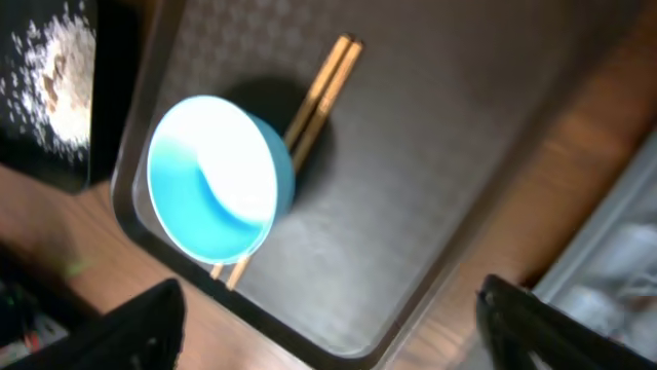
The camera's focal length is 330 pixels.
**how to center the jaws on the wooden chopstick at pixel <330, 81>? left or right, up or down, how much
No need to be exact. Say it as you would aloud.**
Right: zero centimetres, up: four centimetres.

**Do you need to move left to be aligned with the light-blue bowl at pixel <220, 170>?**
Yes.

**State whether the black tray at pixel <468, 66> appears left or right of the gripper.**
Right.

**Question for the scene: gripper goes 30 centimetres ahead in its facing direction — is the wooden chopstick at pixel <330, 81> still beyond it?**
No.

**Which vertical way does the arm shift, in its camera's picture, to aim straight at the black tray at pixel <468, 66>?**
Up.

